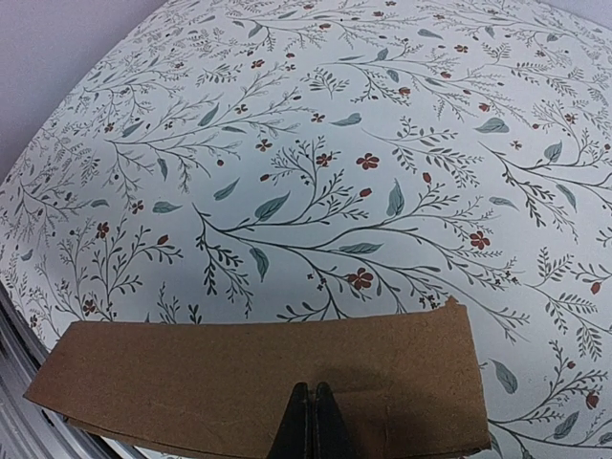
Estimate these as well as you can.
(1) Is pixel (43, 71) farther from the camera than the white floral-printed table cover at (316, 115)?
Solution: Yes.
